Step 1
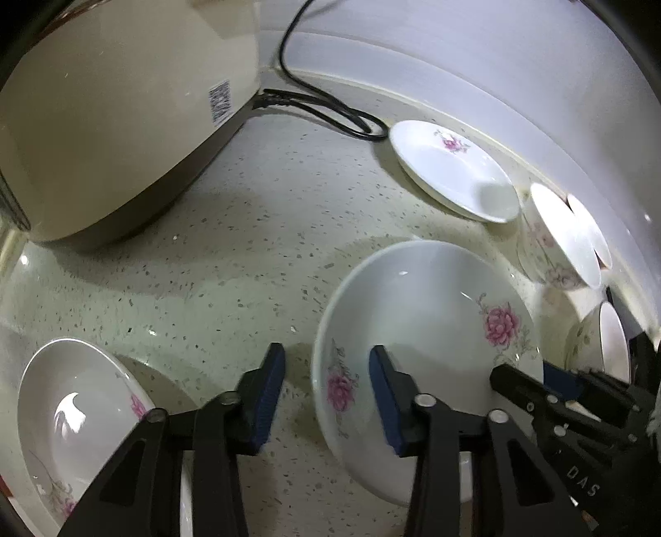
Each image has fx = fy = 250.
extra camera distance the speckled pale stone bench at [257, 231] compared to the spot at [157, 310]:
3.3 cm
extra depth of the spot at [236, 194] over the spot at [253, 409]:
9.4 cm
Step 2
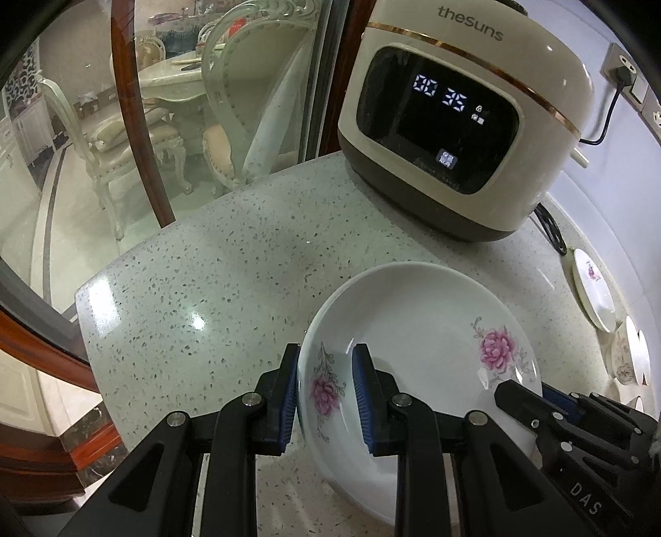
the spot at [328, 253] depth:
18.3 cm
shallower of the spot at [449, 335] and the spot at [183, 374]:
the spot at [183, 374]
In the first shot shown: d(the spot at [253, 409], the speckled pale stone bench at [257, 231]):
11.2 cm
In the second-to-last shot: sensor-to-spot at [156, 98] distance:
7.6 cm
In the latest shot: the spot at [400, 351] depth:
14.0 cm
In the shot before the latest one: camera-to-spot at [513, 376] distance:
10.7 cm
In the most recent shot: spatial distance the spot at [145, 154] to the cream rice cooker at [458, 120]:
30.3 cm
